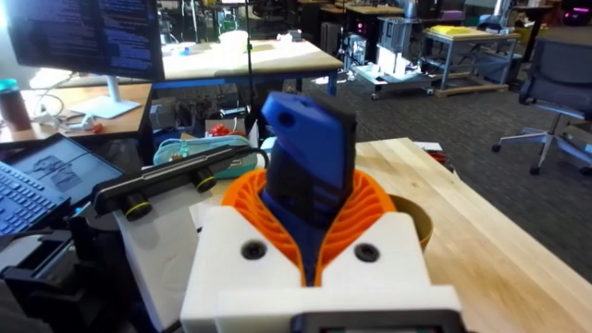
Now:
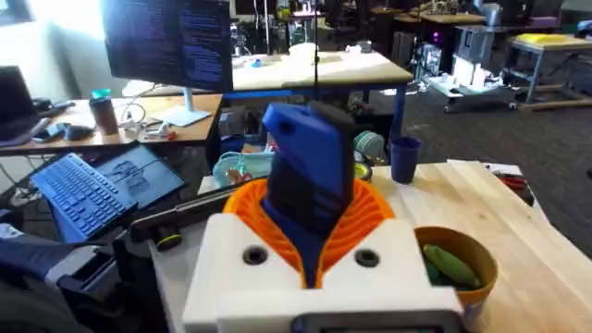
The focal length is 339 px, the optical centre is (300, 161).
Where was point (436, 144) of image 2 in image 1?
[366, 129]
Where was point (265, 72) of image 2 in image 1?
[196, 60]
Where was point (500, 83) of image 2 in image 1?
[419, 71]
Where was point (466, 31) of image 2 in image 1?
[387, 22]
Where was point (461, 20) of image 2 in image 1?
[382, 12]
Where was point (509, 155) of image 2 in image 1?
[429, 136]
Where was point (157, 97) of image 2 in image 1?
[74, 88]
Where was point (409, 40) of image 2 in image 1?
[336, 30]
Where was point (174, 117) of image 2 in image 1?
[98, 108]
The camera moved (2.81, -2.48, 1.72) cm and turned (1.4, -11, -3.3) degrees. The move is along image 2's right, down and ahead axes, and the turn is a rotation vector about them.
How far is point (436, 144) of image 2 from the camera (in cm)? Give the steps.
Same point in image 1: (366, 129)
Lens distortion: small
Corrected for the turn = (366, 129) rotated by (-1.4, 11, 3.3) degrees = (438, 142)
Parallax in x = 438 - 436 = 2 px, too small to triangulate
Depth by eye ≈ 305.5 cm
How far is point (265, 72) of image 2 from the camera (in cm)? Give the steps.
Same point in image 1: (196, 60)
Lens distortion: small
Corrected for the turn = (196, 60) rotated by (-1.4, 11, 3.3) degrees = (270, 69)
Parallax in x = 270 - 265 = 5 px, too small to triangulate
Depth by eye ≈ 247.4 cm
